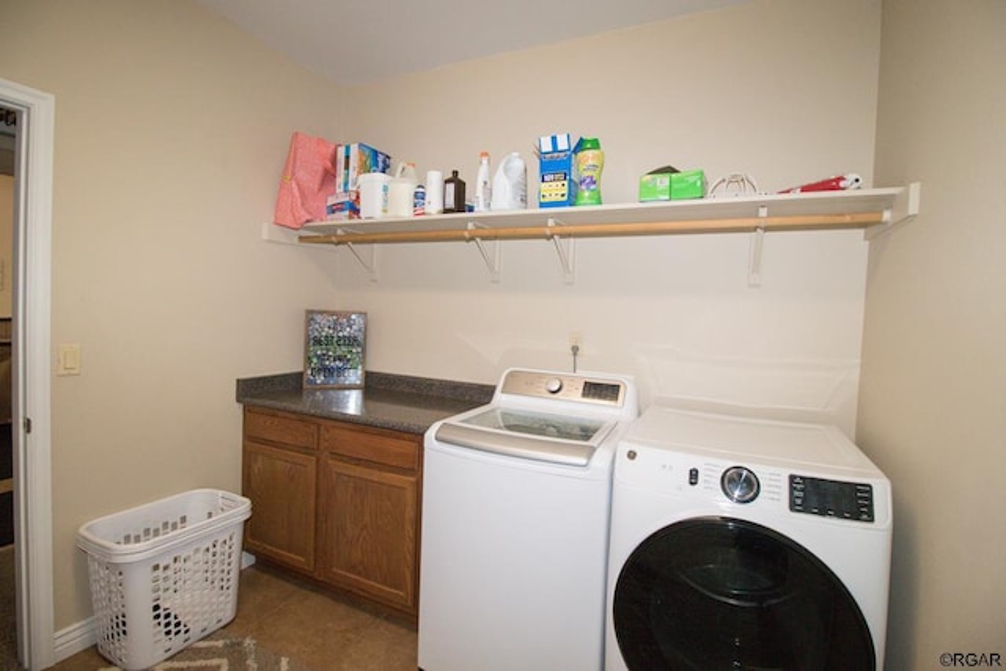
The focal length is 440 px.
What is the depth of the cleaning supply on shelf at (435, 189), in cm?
193.4
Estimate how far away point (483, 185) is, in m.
1.872
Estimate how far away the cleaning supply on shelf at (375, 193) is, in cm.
205.7
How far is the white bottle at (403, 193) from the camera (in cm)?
201.6
